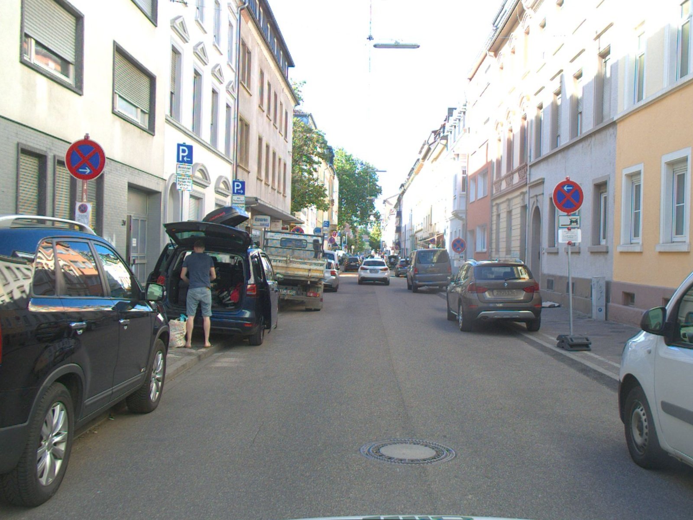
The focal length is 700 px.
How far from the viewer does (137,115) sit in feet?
58.6

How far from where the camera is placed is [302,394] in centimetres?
793

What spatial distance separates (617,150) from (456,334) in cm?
670

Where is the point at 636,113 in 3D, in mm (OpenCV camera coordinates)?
(6808, -3281, 16097)

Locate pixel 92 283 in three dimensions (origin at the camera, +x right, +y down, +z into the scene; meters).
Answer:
(-1.93, 0.17, 5.44)

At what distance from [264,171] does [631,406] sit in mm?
33350

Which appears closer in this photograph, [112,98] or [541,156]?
[112,98]

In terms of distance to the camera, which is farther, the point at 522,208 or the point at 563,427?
the point at 522,208

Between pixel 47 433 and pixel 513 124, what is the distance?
27783 millimetres

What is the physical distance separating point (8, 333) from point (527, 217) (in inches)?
964

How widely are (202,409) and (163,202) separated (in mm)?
13471

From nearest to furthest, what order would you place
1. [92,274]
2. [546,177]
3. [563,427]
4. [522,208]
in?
[92,274] → [563,427] → [546,177] → [522,208]

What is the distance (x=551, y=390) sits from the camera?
8531mm

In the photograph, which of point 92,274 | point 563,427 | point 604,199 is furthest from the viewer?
point 604,199

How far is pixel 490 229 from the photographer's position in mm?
34620

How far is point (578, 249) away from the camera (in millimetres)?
20257

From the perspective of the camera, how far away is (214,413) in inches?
276

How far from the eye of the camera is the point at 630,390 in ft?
19.1

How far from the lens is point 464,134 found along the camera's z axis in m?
43.0

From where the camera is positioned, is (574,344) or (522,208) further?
(522,208)

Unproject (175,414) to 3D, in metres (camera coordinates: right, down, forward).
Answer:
(-1.69, 1.45, 7.02)

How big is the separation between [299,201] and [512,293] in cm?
4375

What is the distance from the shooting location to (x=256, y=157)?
116 ft
